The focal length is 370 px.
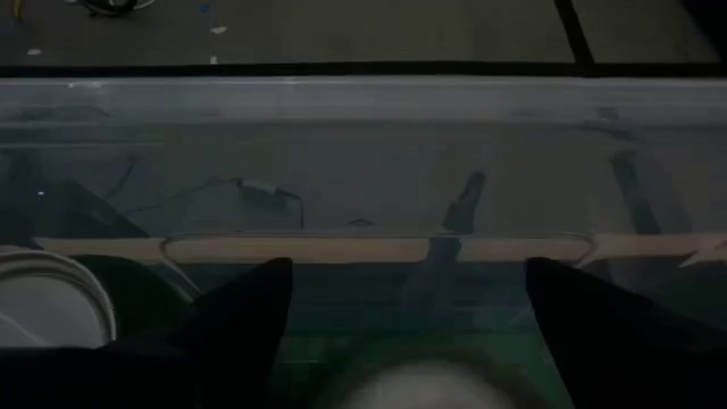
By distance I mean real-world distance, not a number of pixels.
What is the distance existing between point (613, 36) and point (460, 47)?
0.643m

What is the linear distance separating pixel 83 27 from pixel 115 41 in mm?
171

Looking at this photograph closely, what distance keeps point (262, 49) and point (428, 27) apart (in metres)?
0.678

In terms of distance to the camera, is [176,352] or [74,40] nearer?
[176,352]

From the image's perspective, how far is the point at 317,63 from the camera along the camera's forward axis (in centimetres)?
142.7

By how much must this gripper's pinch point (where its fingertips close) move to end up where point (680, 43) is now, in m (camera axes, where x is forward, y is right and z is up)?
(1.369, 1.261, 0.671)

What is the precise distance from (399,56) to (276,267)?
1.484 m

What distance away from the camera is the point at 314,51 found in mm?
1457

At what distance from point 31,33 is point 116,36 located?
0.341 meters

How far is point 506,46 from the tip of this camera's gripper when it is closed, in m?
1.610

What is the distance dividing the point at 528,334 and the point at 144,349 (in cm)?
18.0

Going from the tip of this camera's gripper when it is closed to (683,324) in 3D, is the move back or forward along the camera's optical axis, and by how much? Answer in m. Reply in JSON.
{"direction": "back", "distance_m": 0.045}

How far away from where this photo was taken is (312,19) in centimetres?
153.6

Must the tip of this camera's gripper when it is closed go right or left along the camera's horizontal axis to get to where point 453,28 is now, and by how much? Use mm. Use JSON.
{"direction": "right", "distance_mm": 354}

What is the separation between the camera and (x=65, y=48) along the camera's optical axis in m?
1.454

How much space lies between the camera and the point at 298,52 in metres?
1.453

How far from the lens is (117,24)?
1.514 m

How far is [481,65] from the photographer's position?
1.426m

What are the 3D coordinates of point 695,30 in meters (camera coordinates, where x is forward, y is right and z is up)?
(1.515, 1.361, 0.723)

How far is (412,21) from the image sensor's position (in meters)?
1.535

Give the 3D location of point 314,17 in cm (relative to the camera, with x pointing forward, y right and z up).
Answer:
(154.3, -21.3, 78.7)

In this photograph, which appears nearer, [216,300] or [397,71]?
[216,300]

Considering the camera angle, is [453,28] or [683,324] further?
[453,28]

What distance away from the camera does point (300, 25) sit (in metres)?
1.522

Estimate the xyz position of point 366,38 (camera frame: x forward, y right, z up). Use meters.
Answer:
(1.489, 0.005, 0.676)
